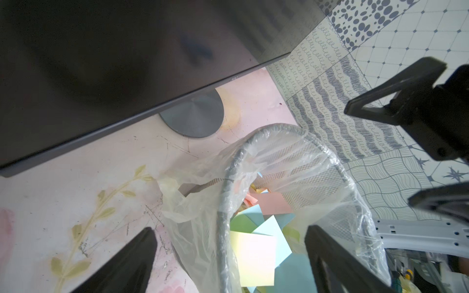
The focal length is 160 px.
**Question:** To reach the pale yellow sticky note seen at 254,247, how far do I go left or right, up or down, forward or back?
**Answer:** right by 1.2 inches; down by 4.6 inches; forward by 2.6 inches

